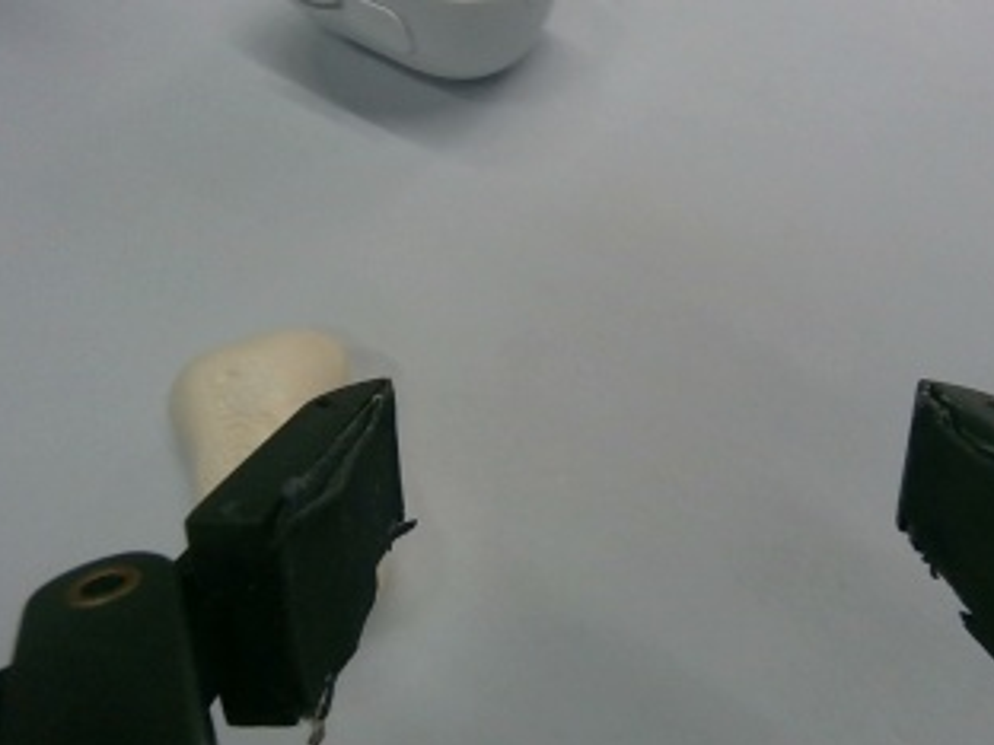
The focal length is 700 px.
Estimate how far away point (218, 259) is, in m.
0.25
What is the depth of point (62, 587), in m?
0.06
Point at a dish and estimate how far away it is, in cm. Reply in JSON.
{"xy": [438, 33], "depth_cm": 26.1}
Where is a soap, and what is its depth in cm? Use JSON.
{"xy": [253, 393], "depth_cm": 18.9}
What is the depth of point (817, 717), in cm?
17.9
